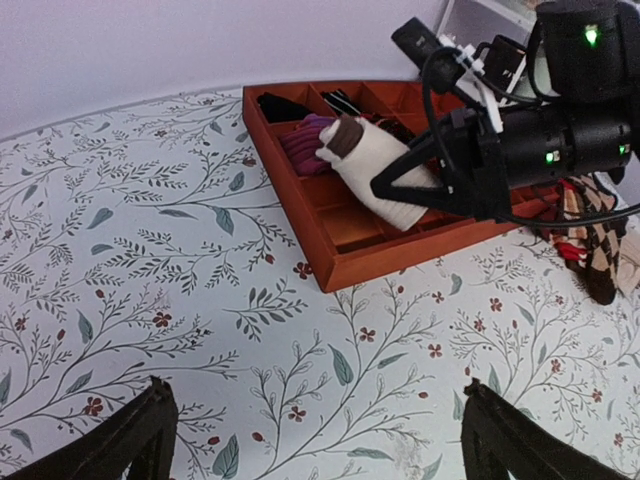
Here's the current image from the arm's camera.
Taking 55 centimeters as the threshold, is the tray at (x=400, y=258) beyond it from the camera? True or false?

False.

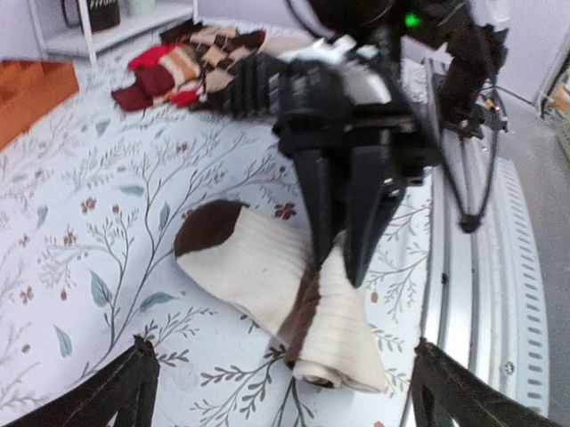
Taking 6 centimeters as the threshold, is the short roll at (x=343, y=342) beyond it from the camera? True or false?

True.

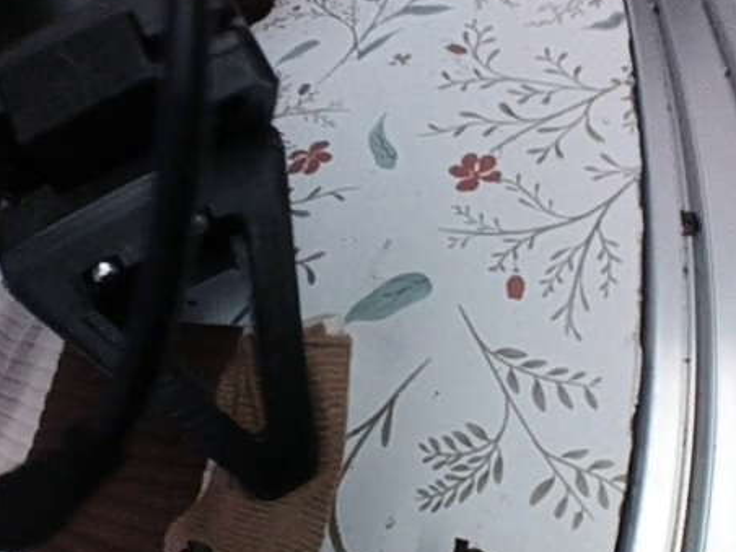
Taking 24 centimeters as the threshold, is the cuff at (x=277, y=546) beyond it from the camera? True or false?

False.

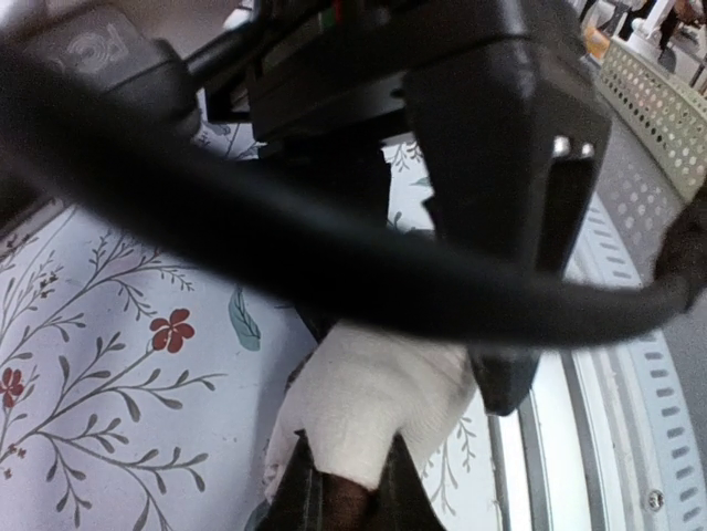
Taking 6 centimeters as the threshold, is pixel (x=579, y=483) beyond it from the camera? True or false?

True.

